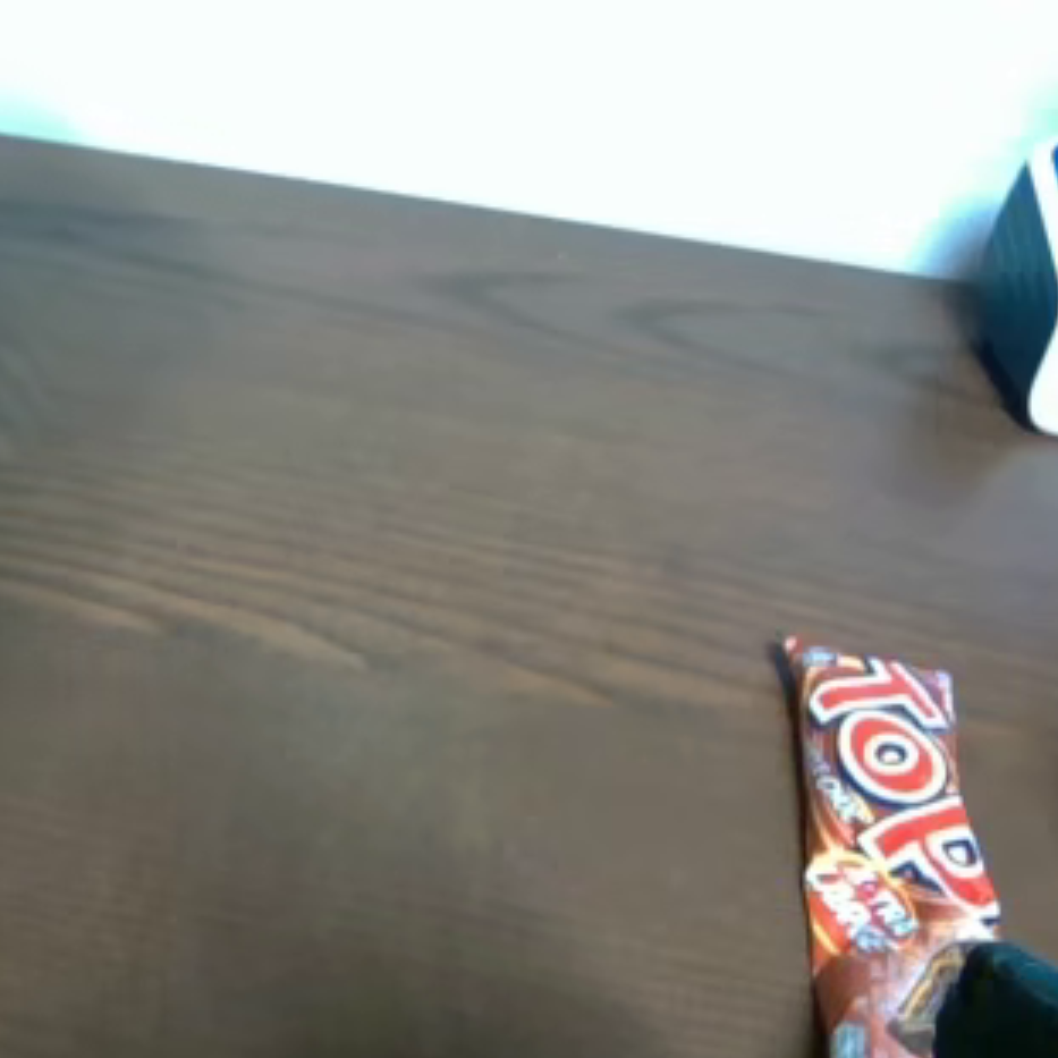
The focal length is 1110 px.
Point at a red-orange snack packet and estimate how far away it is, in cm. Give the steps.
Location: (896, 886)
Endpoints: (811, 936), (994, 921)
Size in pixels = √((994 - 811)² + (936 - 921)²) = 184 px
Actual size ≈ 4.3 cm
Distance from the camera = focal length · actual size / size in pixels = 1110 · 4.3 / 184 = 25.9 cm
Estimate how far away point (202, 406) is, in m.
0.415
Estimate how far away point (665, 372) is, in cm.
46.9
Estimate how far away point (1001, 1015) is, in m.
0.085
